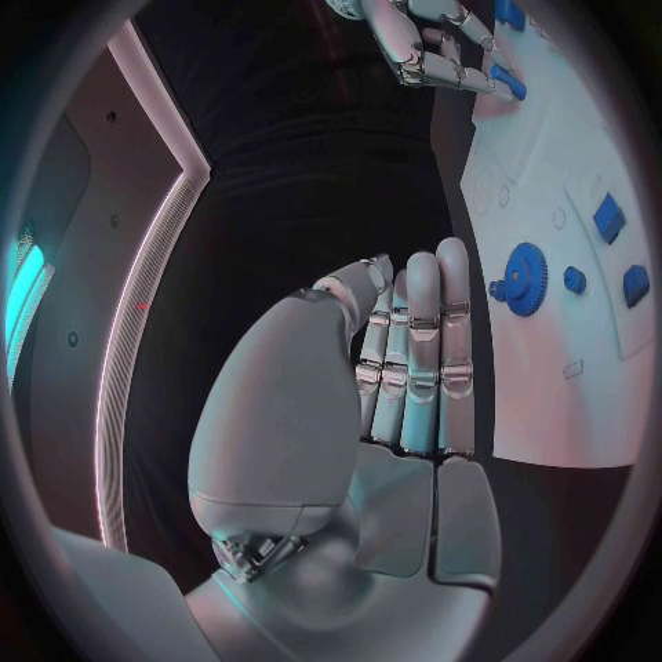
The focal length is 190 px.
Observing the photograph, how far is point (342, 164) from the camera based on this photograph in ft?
2.554

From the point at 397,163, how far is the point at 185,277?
122.0 centimetres

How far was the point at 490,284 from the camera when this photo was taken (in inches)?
7.24

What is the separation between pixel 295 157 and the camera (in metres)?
0.847

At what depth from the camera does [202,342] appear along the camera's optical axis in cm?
75.6

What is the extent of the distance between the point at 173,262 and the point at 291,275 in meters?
0.922

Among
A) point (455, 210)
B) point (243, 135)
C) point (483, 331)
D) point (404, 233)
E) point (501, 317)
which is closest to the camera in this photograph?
point (501, 317)

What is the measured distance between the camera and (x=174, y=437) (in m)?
0.710

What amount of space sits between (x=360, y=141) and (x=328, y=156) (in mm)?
176

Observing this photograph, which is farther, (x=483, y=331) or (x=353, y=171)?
(x=353, y=171)

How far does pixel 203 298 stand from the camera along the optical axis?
805mm

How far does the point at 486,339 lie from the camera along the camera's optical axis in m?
0.227

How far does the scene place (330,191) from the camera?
771mm

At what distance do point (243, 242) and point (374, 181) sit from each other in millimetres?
654

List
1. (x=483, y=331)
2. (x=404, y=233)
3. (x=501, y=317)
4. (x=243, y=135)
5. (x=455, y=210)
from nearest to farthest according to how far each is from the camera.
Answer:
(x=501, y=317)
(x=483, y=331)
(x=455, y=210)
(x=404, y=233)
(x=243, y=135)

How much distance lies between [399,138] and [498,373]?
987 mm

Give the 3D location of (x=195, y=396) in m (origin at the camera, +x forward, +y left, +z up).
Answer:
(0.717, 0.644, -0.239)

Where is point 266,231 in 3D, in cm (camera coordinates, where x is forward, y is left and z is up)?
(80.2, 31.4, 37.7)

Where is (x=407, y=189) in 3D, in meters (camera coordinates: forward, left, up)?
(0.694, -0.316, 0.493)

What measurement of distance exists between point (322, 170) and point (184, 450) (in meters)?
1.298

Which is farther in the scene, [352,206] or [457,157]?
[352,206]

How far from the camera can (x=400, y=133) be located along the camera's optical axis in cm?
71.2

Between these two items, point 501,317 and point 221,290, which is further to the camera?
point 221,290
